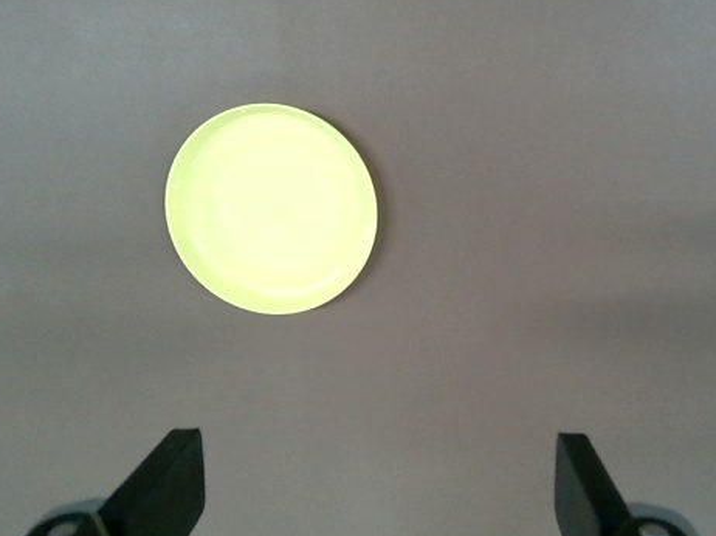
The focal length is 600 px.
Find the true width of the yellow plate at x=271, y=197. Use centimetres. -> ~18.4 centimetres.
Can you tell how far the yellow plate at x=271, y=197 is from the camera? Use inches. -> ~20.8 inches.
